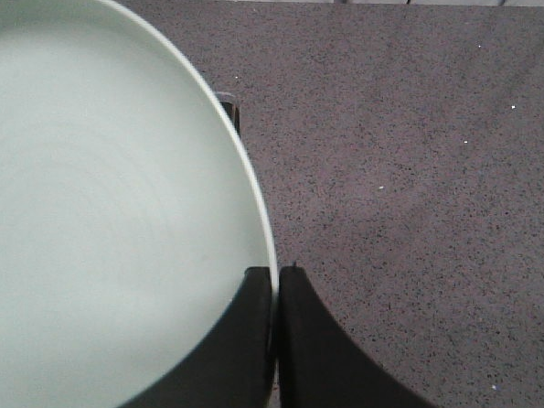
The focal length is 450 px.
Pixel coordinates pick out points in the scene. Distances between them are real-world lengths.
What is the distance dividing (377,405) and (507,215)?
17.60 inches

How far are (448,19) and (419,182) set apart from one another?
292 millimetres

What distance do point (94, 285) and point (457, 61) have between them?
0.551 metres

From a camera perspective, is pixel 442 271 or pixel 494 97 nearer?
pixel 442 271

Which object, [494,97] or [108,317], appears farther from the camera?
[494,97]

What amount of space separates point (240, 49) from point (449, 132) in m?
0.269

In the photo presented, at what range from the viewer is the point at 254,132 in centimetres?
49.1

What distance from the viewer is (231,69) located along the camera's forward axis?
54.0 cm

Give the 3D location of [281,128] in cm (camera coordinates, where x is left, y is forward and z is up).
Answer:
(-1.0, 49.7, 8.3)

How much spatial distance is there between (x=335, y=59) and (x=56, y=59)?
0.456 meters

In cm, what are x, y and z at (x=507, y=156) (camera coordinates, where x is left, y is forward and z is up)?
(-25.7, 49.3, 5.1)

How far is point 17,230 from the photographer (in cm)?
16.8

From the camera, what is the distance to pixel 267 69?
545 mm

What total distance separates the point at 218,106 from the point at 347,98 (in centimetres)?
41.7

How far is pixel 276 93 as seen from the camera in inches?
20.63

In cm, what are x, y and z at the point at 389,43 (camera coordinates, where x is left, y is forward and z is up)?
(-15.3, 58.5, 21.0)

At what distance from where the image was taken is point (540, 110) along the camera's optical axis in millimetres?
536

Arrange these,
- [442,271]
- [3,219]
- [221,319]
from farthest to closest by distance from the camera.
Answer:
[442,271] → [3,219] → [221,319]

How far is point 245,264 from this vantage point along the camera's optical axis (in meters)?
0.145

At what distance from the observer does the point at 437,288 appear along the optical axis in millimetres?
405

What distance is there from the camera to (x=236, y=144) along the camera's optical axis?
0.134m

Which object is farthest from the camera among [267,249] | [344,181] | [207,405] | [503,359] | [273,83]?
[273,83]

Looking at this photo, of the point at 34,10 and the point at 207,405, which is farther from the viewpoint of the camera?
the point at 34,10
